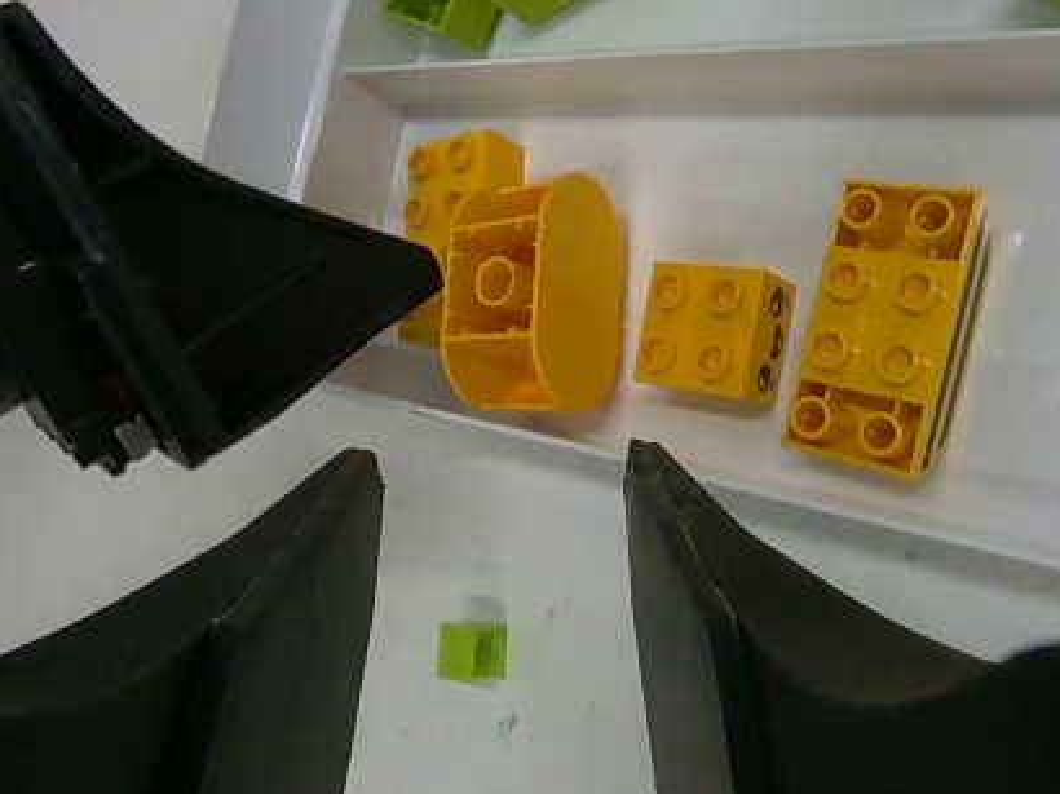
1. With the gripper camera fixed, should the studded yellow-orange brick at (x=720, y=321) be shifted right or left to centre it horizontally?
left
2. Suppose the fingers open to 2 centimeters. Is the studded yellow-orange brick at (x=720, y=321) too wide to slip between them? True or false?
true
